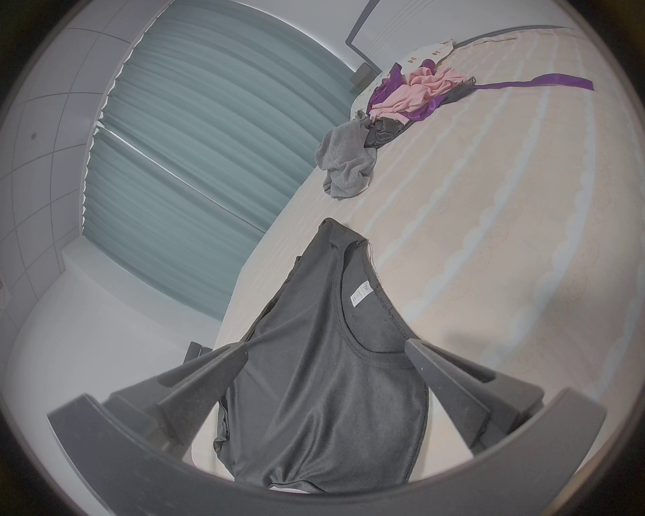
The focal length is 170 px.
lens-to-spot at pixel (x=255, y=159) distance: 4 feet.
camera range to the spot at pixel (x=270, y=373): 1 foot.
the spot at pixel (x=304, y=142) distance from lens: 4 feet.
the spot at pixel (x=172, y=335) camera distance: 6 feet.
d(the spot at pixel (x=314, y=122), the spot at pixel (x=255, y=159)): 2 feet.
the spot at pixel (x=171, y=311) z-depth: 6 feet.
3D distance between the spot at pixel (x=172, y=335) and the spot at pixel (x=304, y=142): 9 feet.
